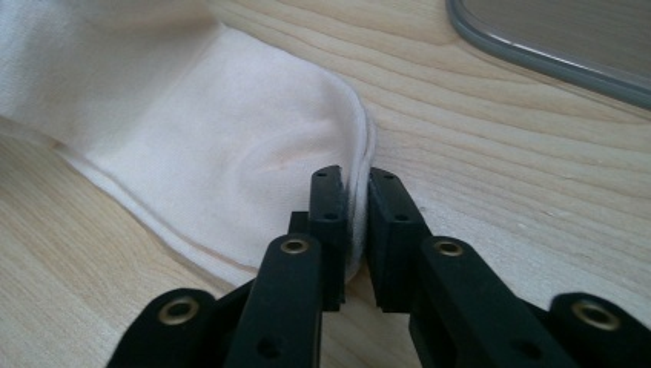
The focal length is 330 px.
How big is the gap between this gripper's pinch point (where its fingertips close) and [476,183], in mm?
45

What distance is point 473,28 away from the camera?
14.6 cm

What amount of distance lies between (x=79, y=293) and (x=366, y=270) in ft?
0.32

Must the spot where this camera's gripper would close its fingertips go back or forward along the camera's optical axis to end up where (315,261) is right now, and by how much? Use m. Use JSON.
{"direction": "back", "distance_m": 0.052}

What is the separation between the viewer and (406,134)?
12.9 centimetres

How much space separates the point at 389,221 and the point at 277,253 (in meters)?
0.03

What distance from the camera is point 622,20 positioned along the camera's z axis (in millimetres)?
144

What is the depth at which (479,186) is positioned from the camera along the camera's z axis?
4.59 inches

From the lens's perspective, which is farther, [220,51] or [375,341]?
[220,51]

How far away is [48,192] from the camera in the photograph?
0.432 feet

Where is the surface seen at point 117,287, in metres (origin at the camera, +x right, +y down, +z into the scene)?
(-0.070, 0.035, 0.111)

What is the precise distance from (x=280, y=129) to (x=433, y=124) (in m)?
0.06

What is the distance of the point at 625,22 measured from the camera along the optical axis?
0.14 meters

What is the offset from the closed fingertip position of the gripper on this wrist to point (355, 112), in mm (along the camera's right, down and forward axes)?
(2, -31, 5)

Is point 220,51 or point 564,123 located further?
point 220,51

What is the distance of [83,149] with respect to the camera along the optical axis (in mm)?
121

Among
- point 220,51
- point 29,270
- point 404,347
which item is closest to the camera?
point 404,347

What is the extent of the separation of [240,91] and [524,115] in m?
0.11

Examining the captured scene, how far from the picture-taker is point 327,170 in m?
0.10

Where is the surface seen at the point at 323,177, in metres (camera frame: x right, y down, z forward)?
(0.000, -0.002, 0.092)

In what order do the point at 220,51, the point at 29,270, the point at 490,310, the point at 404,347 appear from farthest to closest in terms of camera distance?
the point at 220,51 > the point at 29,270 > the point at 404,347 > the point at 490,310

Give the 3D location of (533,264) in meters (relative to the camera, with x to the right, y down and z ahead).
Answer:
(0.065, 0.025, 0.103)

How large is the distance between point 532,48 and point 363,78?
0.235 feet

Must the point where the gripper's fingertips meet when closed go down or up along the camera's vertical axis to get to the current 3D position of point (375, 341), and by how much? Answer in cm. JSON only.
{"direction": "down", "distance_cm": 4.0}

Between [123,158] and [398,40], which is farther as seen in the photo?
[398,40]

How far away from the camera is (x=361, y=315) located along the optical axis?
0.10m

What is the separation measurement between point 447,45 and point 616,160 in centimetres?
7.9
